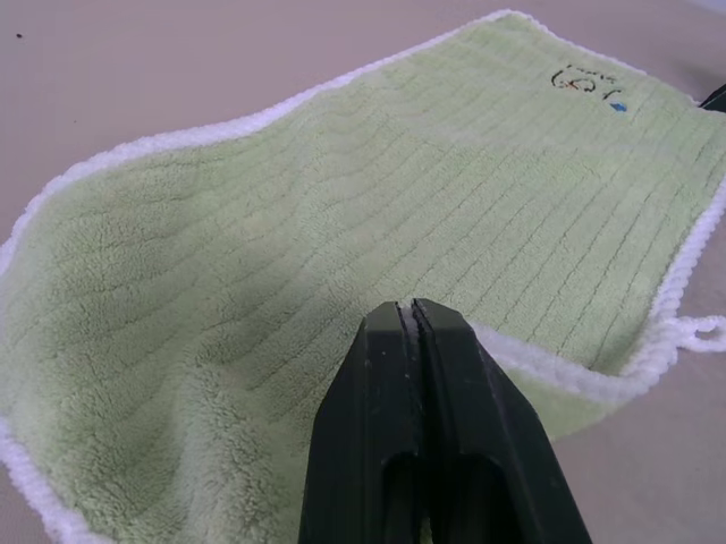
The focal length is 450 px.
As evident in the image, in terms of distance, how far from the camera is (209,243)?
12.9 cm

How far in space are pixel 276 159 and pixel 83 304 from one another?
0.080m

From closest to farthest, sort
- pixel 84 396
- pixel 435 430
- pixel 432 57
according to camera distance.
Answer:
pixel 435 430, pixel 84 396, pixel 432 57

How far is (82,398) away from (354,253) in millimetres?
80

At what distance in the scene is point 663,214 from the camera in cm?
19.1

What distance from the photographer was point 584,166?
0.643 ft

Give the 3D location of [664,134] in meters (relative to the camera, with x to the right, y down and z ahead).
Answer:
(0.156, -0.072, 0.229)

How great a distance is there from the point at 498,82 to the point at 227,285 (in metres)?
0.197

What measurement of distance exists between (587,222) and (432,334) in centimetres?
13.2

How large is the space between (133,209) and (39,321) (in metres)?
0.037

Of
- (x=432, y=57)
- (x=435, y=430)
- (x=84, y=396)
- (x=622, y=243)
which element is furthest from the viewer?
(x=432, y=57)

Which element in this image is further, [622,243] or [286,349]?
[622,243]

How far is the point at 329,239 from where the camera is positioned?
13.9cm

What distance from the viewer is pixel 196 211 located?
13.2 centimetres

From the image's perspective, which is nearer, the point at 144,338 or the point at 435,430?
the point at 435,430

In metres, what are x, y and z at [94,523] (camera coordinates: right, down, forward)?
(-0.046, 0.043, 0.076)

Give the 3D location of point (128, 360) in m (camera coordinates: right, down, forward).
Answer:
(-0.052, 0.019, 0.098)

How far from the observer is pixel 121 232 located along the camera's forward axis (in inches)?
4.44

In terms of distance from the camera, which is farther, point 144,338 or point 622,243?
point 622,243

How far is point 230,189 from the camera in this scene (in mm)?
141

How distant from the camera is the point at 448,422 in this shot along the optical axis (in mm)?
61

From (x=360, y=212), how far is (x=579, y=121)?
0.481ft

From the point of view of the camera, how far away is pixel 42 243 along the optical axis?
10.2 centimetres
